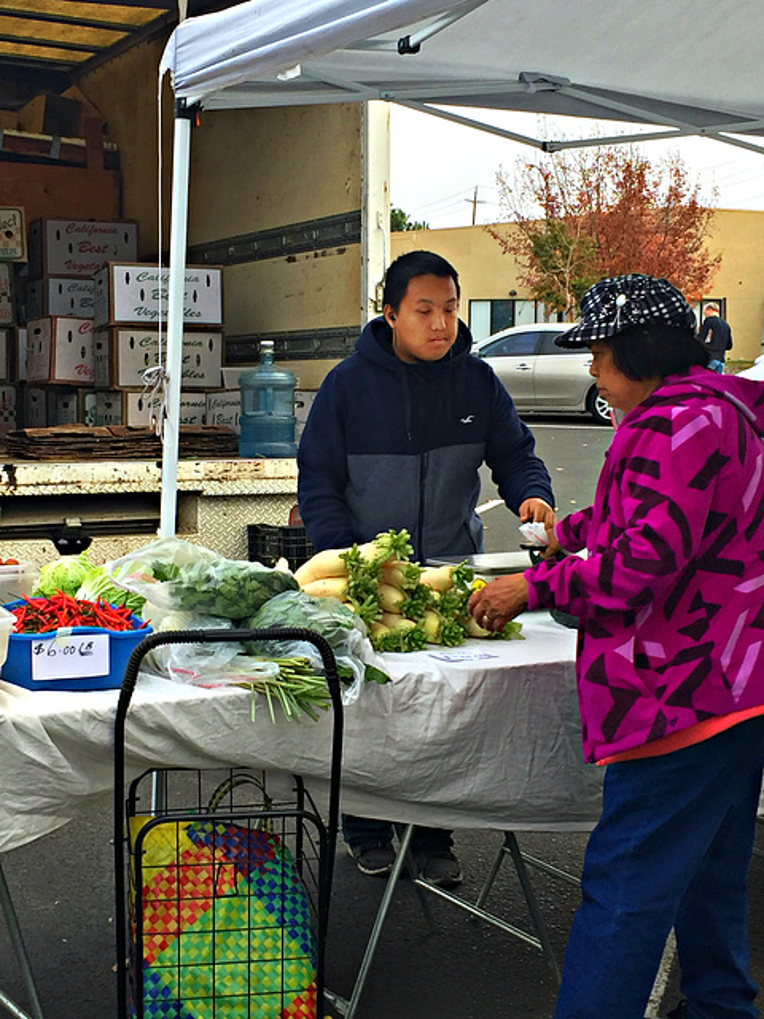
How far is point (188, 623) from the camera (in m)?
2.934
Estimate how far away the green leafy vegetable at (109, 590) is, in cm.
318.0
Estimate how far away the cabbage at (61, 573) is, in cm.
334.2
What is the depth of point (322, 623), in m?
2.930
